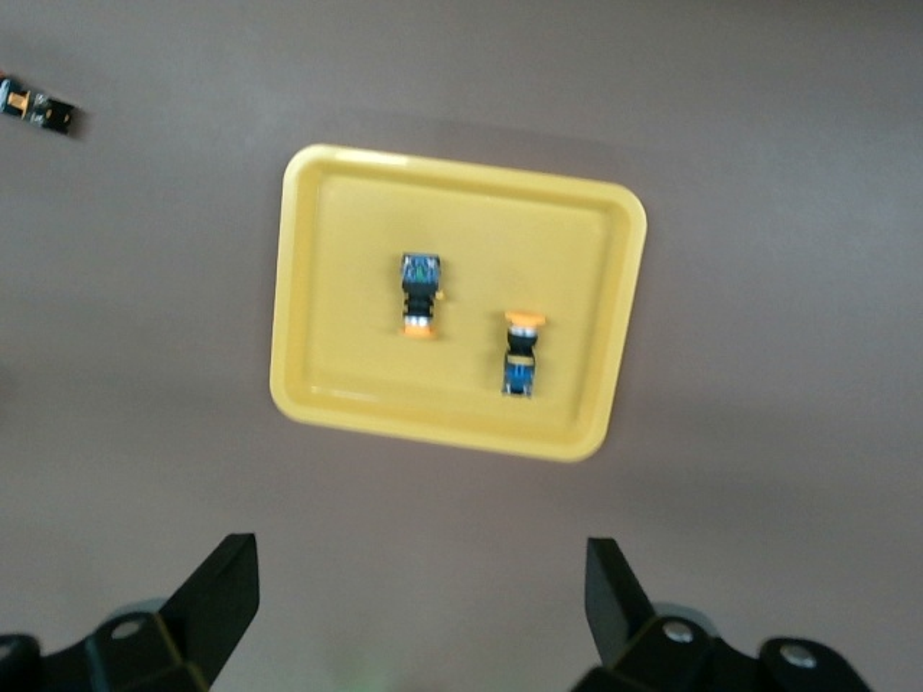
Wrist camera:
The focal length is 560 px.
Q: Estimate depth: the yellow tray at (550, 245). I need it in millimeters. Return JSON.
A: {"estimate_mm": 535}
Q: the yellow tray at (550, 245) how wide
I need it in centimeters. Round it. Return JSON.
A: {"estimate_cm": 33}
